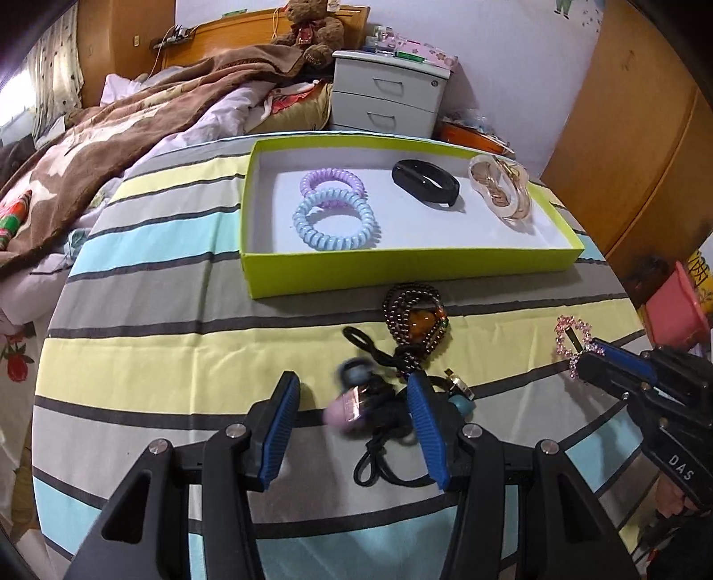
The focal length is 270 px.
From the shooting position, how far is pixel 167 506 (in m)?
0.045

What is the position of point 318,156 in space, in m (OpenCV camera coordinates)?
(-0.031, -0.137, 0.223)

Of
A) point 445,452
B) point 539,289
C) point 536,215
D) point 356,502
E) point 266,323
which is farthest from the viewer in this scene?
point 536,215

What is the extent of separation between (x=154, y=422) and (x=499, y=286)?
0.755 feet

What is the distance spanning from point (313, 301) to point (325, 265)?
0.026 meters

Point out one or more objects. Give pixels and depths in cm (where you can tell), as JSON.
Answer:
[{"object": "pink bobble", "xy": [343, 411], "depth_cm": 11.1}, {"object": "brown bead bracelet", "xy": [415, 317]}]

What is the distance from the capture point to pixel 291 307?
0.147 m

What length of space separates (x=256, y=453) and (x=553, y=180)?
4.747 feet

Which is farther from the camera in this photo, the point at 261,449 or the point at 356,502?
the point at 356,502

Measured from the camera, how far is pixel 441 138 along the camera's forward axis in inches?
38.34

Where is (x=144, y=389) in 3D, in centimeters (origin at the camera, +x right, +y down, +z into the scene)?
(-10.9, 4.3, 10.8)

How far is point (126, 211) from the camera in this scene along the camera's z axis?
181 millimetres

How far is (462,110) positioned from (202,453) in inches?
56.88

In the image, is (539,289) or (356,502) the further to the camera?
(539,289)

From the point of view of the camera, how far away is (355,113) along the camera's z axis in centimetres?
81.5

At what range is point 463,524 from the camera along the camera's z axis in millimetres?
43

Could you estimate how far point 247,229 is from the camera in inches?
5.72

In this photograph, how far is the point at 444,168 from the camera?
25.5 centimetres
